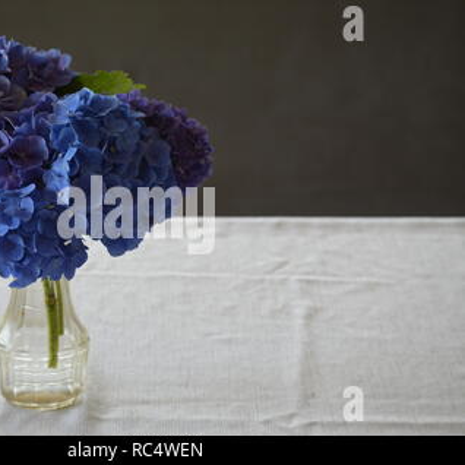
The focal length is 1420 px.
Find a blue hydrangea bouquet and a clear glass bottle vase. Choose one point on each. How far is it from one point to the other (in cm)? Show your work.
Blue hydrangea bouquet: at (28, 154), depth ≈ 125.1 cm
Clear glass bottle vase: at (41, 347), depth ≈ 139.8 cm
Difference across the image ≈ 18.2 cm
Depth difference = 139.8 - 125.1 = 14.7 cm
Straight-line distance = sqrt(difference across the image^2 + depth difference^2) = sqrt(18.2^2 + 14.7^2) = 23.4 cm
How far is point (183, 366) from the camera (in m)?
1.497
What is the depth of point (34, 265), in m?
1.246
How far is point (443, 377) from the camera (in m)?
1.465
